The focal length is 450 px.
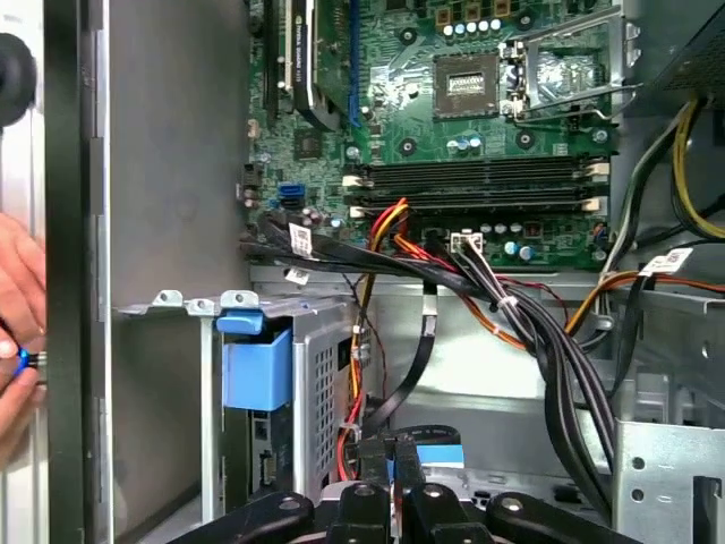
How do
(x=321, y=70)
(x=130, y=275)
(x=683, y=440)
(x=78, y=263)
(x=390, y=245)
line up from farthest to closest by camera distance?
(x=390, y=245), (x=321, y=70), (x=130, y=275), (x=78, y=263), (x=683, y=440)

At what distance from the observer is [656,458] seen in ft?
0.45

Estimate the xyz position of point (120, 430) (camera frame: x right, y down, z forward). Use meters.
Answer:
(-0.116, 0.074, 0.216)

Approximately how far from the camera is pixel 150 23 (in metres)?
0.23

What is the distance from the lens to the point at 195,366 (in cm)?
27.9

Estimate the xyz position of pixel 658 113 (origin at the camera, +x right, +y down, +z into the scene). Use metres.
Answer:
(0.179, -0.098, 0.267)

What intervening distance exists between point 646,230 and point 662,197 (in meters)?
0.02

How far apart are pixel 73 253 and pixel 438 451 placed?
162 millimetres

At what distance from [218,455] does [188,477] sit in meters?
0.10

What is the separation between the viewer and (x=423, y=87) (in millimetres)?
297

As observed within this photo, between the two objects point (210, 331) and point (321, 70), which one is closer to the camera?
point (210, 331)

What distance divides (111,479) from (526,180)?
0.27m

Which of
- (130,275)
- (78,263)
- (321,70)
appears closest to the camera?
(78,263)

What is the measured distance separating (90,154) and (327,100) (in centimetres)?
13.9

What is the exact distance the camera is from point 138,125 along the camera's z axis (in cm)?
22.9

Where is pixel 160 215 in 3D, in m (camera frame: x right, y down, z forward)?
(-0.111, -0.034, 0.247)

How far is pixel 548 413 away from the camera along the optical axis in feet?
0.62

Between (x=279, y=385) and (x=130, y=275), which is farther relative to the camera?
(x=130, y=275)

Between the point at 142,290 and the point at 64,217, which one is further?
the point at 142,290

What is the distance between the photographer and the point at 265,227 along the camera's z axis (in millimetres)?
270

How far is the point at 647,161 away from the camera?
257 mm

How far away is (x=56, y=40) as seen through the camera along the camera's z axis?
0.18 m

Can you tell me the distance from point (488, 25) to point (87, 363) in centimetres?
29.3
